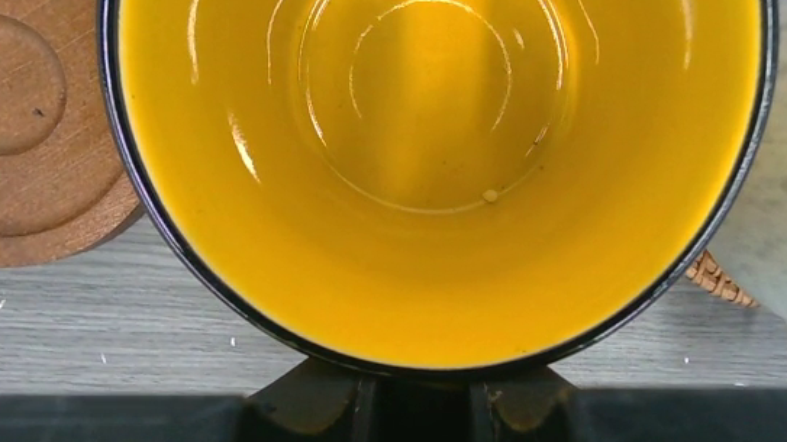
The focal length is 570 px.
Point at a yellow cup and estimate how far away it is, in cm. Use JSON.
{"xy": [436, 119], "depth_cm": 14.0}
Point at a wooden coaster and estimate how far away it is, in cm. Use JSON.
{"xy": [57, 194], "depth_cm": 16.9}
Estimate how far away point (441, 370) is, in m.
0.086
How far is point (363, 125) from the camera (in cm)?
13.8
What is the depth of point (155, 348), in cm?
18.6
